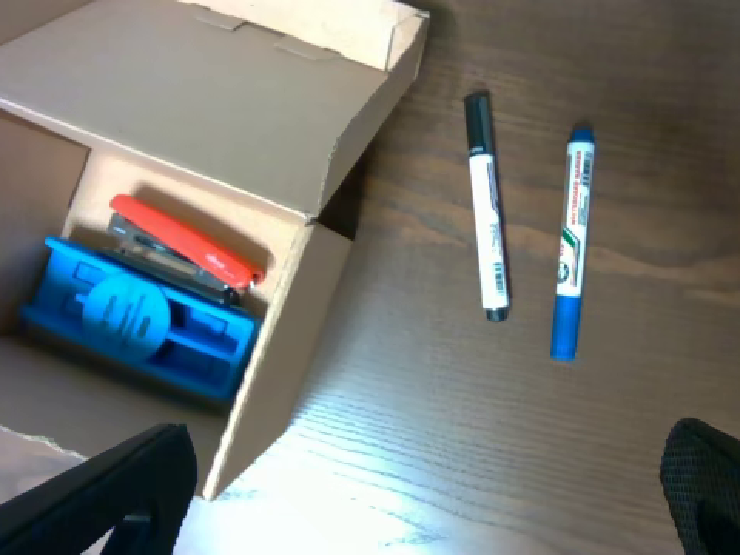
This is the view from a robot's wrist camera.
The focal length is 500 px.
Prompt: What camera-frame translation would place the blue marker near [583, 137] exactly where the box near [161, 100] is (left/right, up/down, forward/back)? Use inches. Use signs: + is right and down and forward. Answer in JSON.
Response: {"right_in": -8.9, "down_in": -0.2, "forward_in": -2.1}

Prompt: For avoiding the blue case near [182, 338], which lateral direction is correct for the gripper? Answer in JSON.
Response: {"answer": "right"}

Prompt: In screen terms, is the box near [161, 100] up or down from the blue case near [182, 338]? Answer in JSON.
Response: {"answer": "up"}

